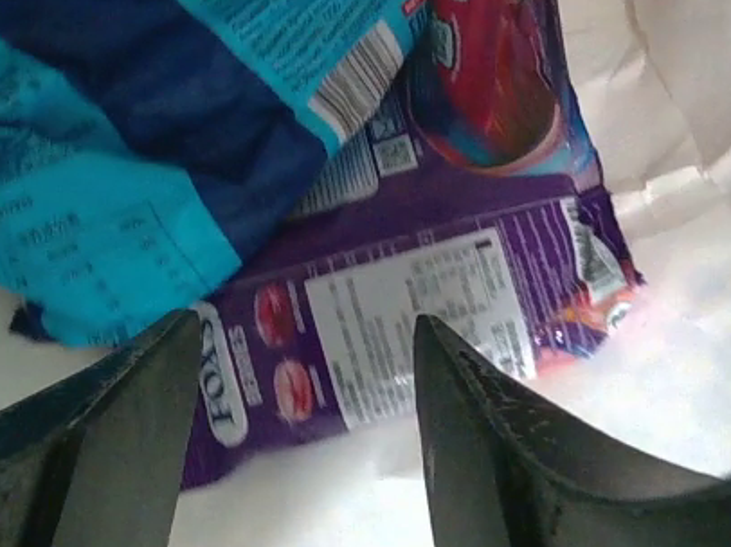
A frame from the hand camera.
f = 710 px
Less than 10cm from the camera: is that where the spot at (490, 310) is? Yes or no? No.
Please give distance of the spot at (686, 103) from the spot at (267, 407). 18.5cm.
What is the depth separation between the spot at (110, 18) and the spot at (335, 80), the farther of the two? 2.9cm.
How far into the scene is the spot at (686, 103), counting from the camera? 26.0cm.
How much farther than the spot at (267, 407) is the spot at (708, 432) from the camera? 4.2cm.
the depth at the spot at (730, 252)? 26.2cm.
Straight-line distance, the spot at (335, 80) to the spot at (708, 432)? 18.7cm.
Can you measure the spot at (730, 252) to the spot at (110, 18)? 22.4cm.
